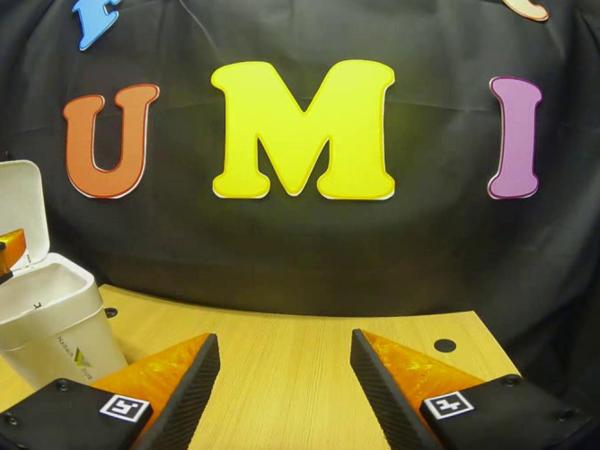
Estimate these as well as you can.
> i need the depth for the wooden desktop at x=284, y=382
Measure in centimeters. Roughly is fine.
47
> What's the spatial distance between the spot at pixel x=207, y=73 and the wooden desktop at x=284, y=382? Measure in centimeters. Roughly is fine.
72
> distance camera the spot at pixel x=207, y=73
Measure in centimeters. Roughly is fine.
50
